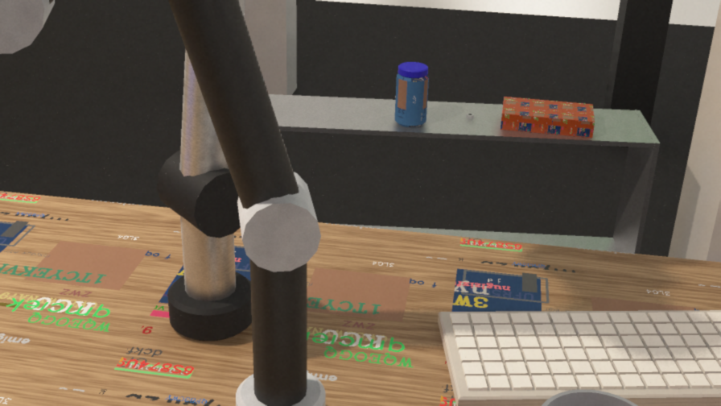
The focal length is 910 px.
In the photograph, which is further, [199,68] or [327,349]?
[327,349]

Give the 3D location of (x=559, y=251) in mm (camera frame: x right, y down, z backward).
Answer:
(219, 54, -1002)

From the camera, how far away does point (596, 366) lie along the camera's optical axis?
31.01 inches

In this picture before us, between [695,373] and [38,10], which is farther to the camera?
[695,373]

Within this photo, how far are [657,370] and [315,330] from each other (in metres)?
0.308

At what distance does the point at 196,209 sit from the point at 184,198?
18mm

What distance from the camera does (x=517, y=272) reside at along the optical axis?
0.959 meters

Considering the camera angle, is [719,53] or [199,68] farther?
[719,53]

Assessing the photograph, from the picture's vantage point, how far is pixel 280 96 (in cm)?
189.8

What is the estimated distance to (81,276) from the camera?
36.56 inches

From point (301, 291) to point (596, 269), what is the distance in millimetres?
425

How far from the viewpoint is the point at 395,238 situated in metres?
1.018

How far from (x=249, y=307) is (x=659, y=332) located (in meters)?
0.379

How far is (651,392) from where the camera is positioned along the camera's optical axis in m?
0.761

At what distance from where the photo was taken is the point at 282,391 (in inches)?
27.27

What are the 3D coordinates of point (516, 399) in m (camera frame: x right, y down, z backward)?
(0.129, 0.163, -0.752)

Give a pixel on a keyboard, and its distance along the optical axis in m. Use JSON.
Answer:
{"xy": [583, 356], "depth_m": 0.800}

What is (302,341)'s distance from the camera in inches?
26.94
